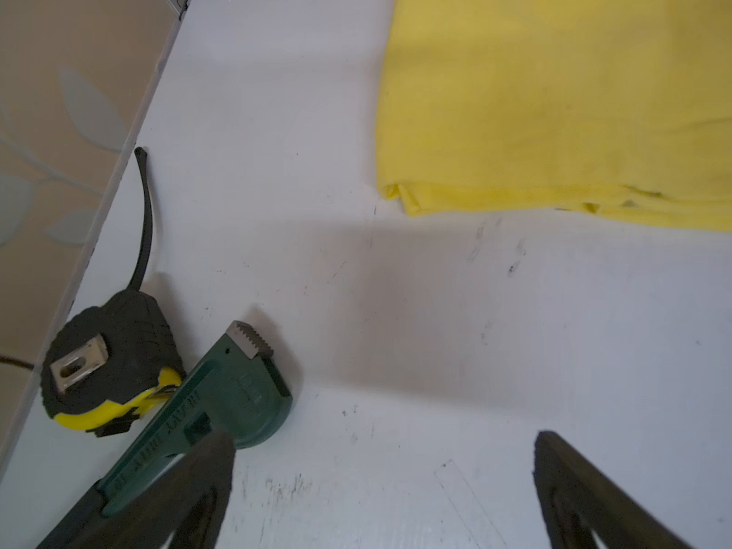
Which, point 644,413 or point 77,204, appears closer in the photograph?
point 644,413

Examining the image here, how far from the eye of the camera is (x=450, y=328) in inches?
7.07

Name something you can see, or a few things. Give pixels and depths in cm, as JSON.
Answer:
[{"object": "green pipe wrench", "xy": [230, 395], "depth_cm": 17.6}, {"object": "trousers", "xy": [612, 118], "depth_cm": 16.5}]

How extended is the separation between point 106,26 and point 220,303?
308 millimetres

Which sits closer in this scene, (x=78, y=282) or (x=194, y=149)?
(x=194, y=149)

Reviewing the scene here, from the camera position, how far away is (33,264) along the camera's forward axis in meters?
0.283

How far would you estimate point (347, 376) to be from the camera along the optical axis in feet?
0.608

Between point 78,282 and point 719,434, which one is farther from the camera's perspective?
point 78,282

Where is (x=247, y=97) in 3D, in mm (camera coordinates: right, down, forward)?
(-100, -142, 268)

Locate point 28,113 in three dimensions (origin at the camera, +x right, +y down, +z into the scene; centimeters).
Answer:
(-27.8, -12.5, 27.0)

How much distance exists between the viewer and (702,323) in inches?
5.96

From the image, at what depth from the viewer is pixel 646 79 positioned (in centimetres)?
17.1

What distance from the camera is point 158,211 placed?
253 millimetres

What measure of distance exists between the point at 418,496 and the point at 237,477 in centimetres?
10.5

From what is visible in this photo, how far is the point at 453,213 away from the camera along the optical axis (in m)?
0.200

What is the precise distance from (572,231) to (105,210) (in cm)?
41.9

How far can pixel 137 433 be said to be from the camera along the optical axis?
8.00 inches

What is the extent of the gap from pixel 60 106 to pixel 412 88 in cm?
31.7
